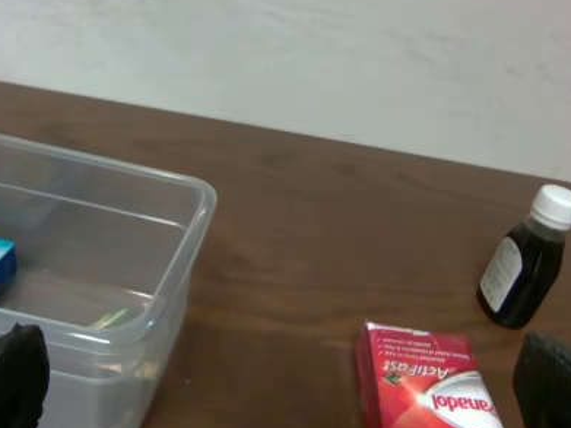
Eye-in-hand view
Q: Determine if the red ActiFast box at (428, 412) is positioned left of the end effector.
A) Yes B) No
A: B) No
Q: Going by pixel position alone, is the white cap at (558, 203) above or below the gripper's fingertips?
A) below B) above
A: B) above
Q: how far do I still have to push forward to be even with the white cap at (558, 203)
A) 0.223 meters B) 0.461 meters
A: A) 0.223 meters
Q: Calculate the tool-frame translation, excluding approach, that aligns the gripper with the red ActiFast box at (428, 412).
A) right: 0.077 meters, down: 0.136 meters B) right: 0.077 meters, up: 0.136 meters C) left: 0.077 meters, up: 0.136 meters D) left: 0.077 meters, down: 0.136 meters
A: A) right: 0.077 meters, down: 0.136 meters
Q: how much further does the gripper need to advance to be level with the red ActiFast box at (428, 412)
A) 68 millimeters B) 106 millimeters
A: B) 106 millimeters
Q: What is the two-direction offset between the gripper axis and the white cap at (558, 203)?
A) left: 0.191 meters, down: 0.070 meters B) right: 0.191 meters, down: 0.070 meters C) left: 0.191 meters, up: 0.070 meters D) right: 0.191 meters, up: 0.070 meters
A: B) right: 0.191 meters, down: 0.070 meters
